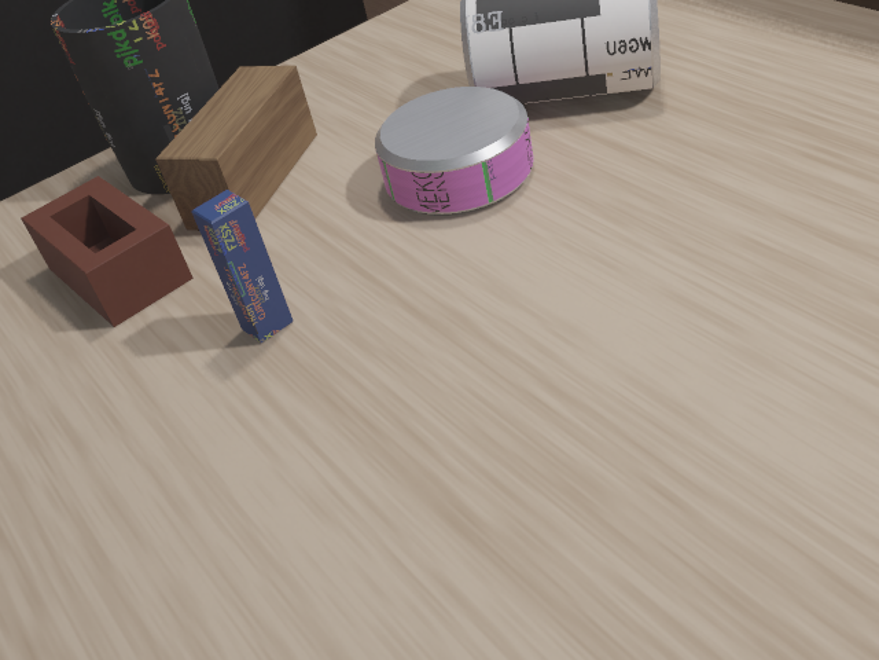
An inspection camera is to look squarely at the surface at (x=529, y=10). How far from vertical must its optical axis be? 40 degrees
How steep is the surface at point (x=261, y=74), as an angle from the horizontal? 0 degrees
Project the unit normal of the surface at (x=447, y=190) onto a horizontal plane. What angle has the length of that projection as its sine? 90 degrees
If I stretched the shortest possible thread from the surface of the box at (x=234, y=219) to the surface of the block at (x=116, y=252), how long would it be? 6.1 centimeters
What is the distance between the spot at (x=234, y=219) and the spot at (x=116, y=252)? 9.4 centimeters
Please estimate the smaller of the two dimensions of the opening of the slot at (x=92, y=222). 2.5 centimeters
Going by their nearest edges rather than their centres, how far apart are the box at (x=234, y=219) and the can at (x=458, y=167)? 9.4 centimeters
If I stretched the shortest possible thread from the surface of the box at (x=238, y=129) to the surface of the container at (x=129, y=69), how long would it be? 0.5 centimeters
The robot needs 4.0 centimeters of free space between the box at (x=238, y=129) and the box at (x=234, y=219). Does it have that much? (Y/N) Y
